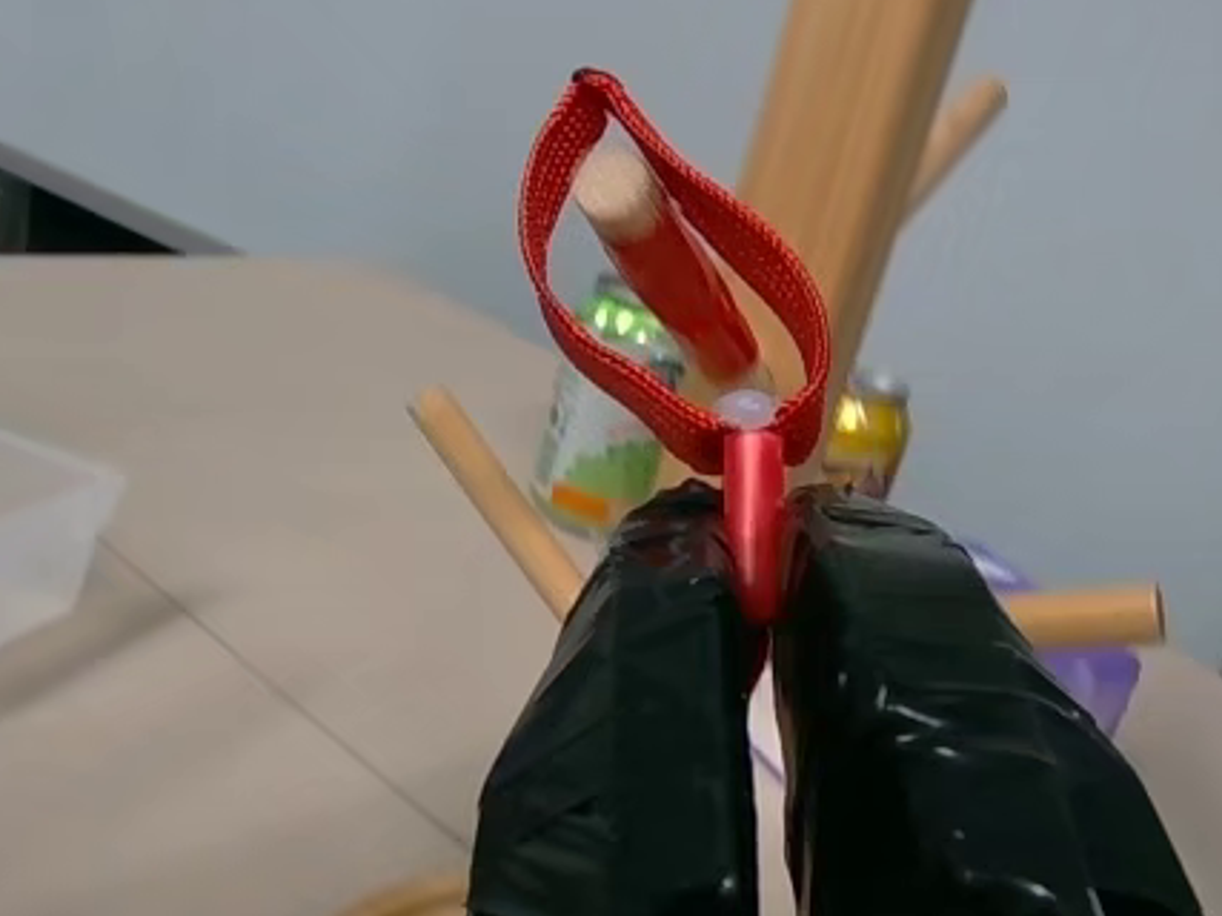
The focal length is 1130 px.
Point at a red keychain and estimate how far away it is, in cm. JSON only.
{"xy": [748, 459], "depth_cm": 9.3}
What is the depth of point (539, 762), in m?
0.063
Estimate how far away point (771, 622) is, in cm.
8.5
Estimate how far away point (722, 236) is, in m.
0.103
